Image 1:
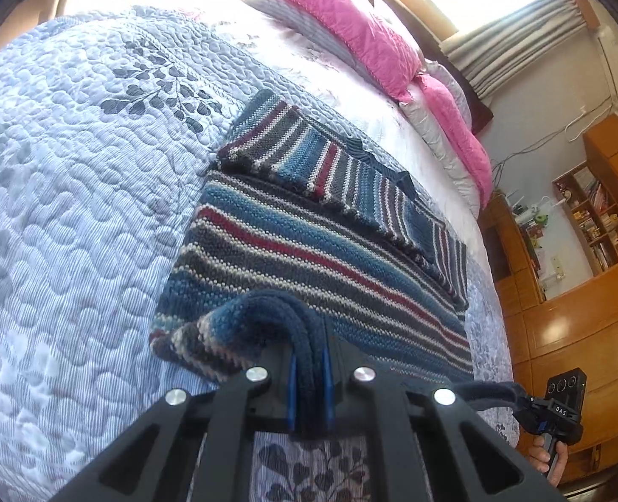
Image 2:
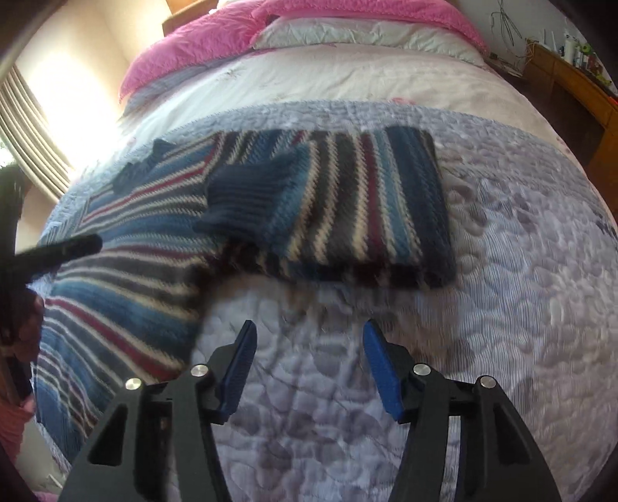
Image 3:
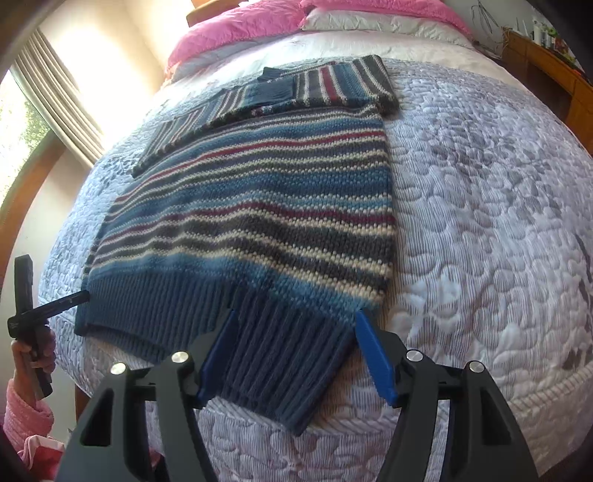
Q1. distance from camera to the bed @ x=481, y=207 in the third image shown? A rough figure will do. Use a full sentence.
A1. The depth at the bed @ x=481, y=207 in the third image shown is 15 centimetres.

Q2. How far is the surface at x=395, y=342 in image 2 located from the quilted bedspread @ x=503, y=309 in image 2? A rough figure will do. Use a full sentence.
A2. From the surface at x=395, y=342 in image 2 to the quilted bedspread @ x=503, y=309 in image 2 it is 10 centimetres.

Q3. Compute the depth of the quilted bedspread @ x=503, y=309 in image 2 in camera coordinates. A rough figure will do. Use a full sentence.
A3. The distance between the camera and the quilted bedspread @ x=503, y=309 in image 2 comes out to 14 centimetres.

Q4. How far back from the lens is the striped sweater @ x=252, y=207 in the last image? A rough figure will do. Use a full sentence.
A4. The distance from the camera to the striped sweater @ x=252, y=207 in the last image is 20 centimetres.

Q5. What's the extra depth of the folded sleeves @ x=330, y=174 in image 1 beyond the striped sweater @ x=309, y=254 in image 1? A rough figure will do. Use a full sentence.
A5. The folded sleeves @ x=330, y=174 in image 1 sits deeper in the scene than the striped sweater @ x=309, y=254 in image 1, by 9 centimetres.

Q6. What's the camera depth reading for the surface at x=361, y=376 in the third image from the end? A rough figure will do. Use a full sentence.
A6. The surface at x=361, y=376 in the third image from the end is at a depth of 7 centimetres.

